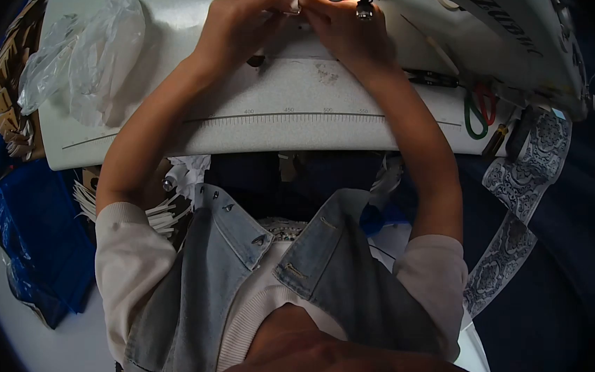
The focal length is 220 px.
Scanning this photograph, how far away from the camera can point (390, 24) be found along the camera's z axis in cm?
20.5

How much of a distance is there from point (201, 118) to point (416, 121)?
261 mm

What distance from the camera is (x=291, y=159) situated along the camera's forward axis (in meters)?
0.608

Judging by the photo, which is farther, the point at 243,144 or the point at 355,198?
the point at 355,198

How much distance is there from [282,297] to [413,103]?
0.270 meters

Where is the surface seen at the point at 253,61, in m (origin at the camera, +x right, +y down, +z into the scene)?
(-0.052, -0.148, 0.222)

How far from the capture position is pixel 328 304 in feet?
0.632

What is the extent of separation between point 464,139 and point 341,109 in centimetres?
24.6

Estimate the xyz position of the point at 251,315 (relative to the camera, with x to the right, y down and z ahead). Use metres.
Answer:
(-0.046, 0.133, 0.188)

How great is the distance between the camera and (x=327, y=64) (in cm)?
23.1

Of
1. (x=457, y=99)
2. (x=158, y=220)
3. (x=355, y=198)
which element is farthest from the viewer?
(x=158, y=220)

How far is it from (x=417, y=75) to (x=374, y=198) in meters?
0.765

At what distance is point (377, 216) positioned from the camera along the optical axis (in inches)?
40.24

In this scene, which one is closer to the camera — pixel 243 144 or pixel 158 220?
pixel 243 144

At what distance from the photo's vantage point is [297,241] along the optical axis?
0.810 ft

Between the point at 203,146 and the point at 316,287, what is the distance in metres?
0.224

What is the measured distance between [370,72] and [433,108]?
14.6 cm

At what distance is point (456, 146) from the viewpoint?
11.71 inches

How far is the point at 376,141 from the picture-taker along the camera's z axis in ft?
0.944

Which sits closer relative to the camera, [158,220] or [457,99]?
[457,99]

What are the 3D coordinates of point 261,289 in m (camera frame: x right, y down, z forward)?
(-0.040, 0.116, 0.218)

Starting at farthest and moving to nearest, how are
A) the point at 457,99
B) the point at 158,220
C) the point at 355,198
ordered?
the point at 158,220
the point at 355,198
the point at 457,99

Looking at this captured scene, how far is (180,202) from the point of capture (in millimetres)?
926
